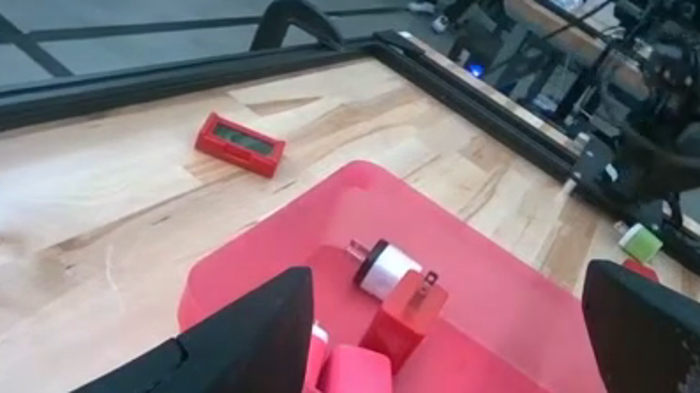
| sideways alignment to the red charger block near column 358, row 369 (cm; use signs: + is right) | -3.3 |
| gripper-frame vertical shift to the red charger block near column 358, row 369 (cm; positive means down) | 12.2 |
